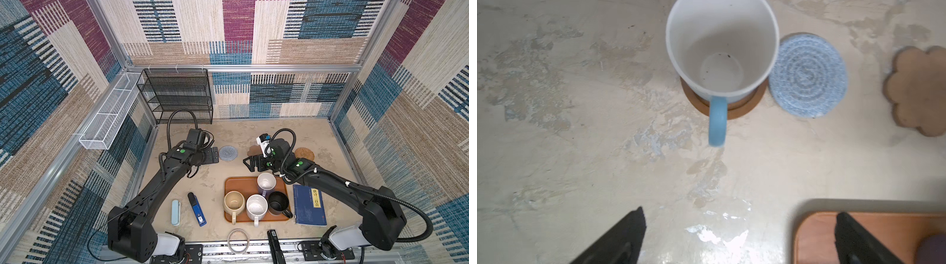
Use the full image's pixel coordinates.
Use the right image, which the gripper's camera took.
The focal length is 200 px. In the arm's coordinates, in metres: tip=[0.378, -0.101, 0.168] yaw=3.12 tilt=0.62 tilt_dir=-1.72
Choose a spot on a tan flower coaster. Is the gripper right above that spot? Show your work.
Tan flower coaster: at (927, 89)
Spot straight below the gripper: (725, 174)
Gap right in the image ~ 0.278 m
Gap up in the image ~ 0.103 m
Image right, in the arm's axes = (cos(yaw), sin(yaw)) = (cos(3.12), sin(3.12)) = (-1.000, 0.022)
Image up, in the arm's axes = (-sin(yaw), cos(yaw)) = (-0.022, -1.000)
Move = gap right * image right + gap up * image up = 0.278 * (-1.000, 0.022) + 0.103 * (-0.022, -1.000) = (-0.280, -0.097) m
Target = tip + move = (0.378, -0.101) + (-0.280, -0.097) = (0.098, -0.198) m
Distance to move = sqrt((-0.280)**2 + (-0.097)**2) = 0.296 m
Lined up (within 0.02 m)? 0.296 >= 0.02, so no
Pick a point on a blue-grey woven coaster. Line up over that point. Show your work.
Blue-grey woven coaster: at (808, 75)
Spot straight below the gripper: (725, 174)
Gap right in the image ~ 0.108 m
Gap up in the image ~ 0.116 m
Image right, in the arm's axes = (cos(yaw), sin(yaw)) = (cos(3.12), sin(3.12)) = (-1.000, 0.022)
Image up, in the arm's axes = (-sin(yaw), cos(yaw)) = (-0.022, -1.000)
Move = gap right * image right + gap up * image up = 0.108 * (-1.000, 0.022) + 0.116 * (-0.022, -1.000) = (-0.111, -0.114) m
Target = tip + move = (0.378, -0.101) + (-0.111, -0.114) = (0.267, -0.215) m
Distance to move = sqrt((-0.111)**2 + (-0.114)**2) = 0.159 m
Already lined up (within 0.02 m)? 0.159 >= 0.02, so no
